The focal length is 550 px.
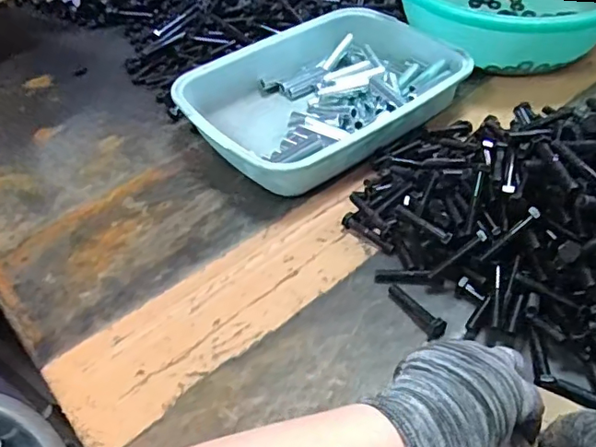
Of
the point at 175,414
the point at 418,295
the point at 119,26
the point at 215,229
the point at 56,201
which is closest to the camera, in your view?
the point at 175,414

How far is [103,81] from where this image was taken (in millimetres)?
838

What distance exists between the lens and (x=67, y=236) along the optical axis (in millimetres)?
582

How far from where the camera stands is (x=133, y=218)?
59.6cm

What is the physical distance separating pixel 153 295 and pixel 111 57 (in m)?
0.52

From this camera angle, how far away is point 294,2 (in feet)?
2.71

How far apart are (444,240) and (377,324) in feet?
0.30

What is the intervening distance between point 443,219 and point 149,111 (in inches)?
17.57

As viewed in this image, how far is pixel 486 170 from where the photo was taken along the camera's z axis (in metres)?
0.46

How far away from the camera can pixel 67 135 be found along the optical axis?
2.395 ft

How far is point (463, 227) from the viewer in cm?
46.5

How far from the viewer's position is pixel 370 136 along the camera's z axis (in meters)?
0.60

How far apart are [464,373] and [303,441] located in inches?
4.27

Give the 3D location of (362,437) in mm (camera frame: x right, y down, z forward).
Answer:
(33, 109, 282)

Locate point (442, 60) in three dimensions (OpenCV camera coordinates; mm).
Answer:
(182, -205, 690)

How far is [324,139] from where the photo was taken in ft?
1.88

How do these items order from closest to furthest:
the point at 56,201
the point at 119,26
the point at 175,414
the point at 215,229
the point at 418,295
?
1. the point at 175,414
2. the point at 418,295
3. the point at 215,229
4. the point at 56,201
5. the point at 119,26

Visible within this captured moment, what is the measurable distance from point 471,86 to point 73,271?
0.54 metres

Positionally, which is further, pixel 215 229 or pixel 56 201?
pixel 56 201

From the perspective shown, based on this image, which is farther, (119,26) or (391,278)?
(119,26)

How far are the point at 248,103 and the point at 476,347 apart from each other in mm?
484

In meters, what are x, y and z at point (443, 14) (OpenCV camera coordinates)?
(0.191, -0.273, 0.717)

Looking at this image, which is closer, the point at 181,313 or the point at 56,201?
the point at 181,313
